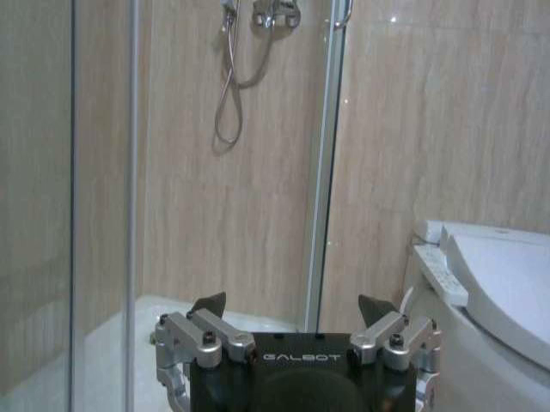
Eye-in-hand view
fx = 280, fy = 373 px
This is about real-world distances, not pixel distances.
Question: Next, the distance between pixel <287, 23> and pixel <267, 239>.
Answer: 0.74 metres.

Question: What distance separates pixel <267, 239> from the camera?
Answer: 1.31 metres.

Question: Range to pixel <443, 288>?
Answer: 0.79 metres.

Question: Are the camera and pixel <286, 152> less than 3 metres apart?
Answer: Yes.

